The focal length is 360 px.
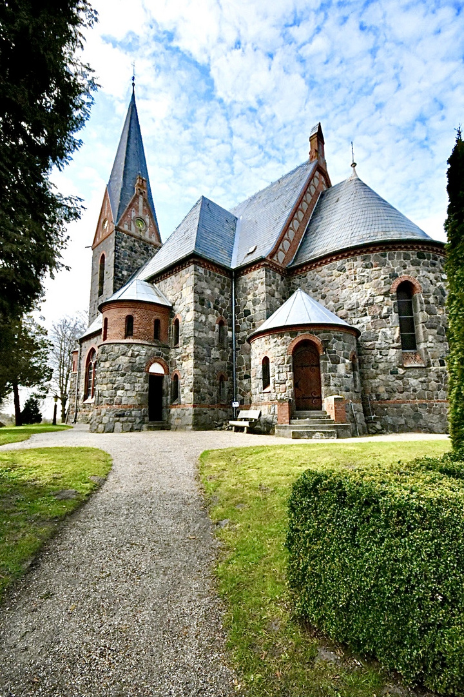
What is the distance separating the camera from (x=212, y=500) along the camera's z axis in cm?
536

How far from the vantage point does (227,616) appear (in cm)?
295

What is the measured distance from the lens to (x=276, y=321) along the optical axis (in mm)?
14148

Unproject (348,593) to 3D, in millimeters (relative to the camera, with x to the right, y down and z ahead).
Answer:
(830, 1735, 2533)

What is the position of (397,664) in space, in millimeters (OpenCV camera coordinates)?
(1029, 1963, 2223)

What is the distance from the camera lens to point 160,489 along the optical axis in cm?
598

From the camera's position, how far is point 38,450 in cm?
886

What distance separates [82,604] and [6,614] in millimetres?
596

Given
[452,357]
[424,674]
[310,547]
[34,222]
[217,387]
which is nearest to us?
[424,674]

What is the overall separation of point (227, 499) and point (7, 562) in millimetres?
2735

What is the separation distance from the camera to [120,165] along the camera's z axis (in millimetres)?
27250

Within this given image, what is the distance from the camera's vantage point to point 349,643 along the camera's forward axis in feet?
8.09

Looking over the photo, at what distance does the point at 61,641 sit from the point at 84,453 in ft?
20.4

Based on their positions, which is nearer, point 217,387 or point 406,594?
point 406,594

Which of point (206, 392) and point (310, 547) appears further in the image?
point (206, 392)

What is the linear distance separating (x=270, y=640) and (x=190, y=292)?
49.3 feet

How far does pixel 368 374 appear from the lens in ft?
48.3

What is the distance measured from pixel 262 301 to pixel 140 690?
15.3 m

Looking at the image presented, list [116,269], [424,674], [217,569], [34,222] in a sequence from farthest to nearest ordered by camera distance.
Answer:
[116,269]
[34,222]
[217,569]
[424,674]

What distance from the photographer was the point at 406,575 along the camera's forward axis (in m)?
2.27

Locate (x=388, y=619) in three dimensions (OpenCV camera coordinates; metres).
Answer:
(1.01, 1.75, 2.31)

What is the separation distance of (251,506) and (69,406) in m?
24.2
